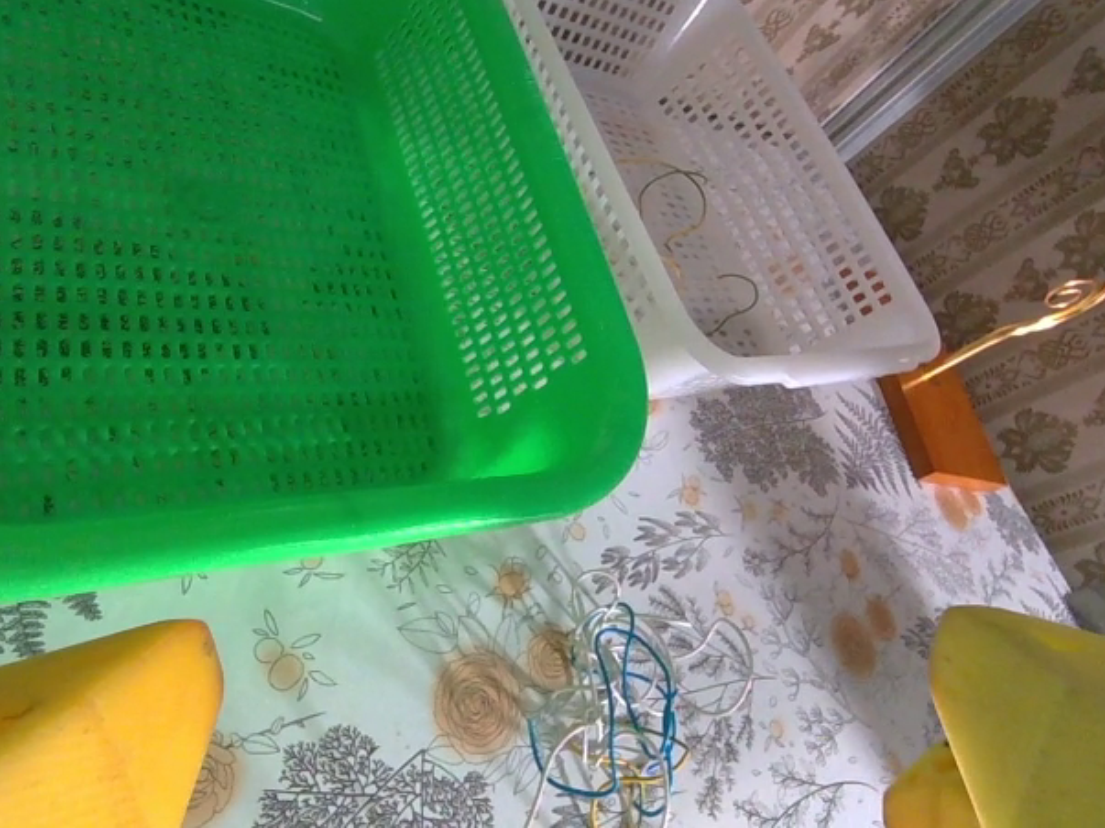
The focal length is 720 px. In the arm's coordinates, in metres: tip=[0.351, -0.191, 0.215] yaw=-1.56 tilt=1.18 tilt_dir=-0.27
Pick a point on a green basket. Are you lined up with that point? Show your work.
Green basket: pixel (294, 310)
Where the gripper would land if it went straight down: (235, 808)
Offset right in the image ≈ -0.027 m (measured in the arm's xy plane; from this camera angle, the point appears right of the landing spot)
Offset up in the image ≈ 0.192 m
Image right, in the arm's axes = (cos(yaw), sin(yaw)) = (cos(-1.56), sin(-1.56)) = (0.011, -1.000)
Image up, in the arm's axes = (-sin(yaw), cos(yaw)) = (1.000, 0.011)
Move = offset right × image right + offset up × image up = -0.027 × (0.011, -1.000) + 0.192 × (1.000, 0.011) = (0.192, 0.029) m
New position = tip + move = (0.351, -0.191) + (0.192, 0.029) = (0.543, -0.162) m
Length of the move = √(0.192² + 0.029²) = 0.194 m
Lined up (within 0.02 m)? 0.194 ≥ 0.02, so no
